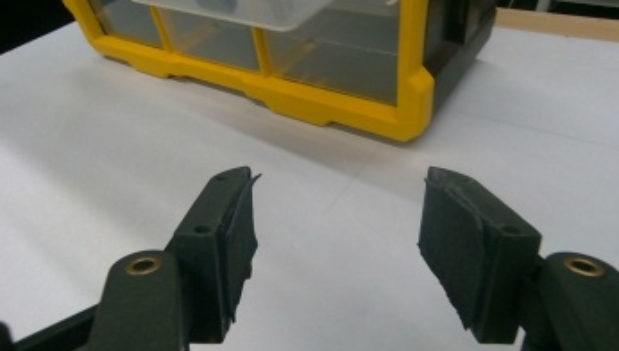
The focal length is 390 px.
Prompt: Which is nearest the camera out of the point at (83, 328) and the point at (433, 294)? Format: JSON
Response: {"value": "point at (83, 328)"}

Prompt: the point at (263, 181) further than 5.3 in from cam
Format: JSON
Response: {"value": true}

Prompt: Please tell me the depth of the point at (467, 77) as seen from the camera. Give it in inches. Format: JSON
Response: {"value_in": 12.8}

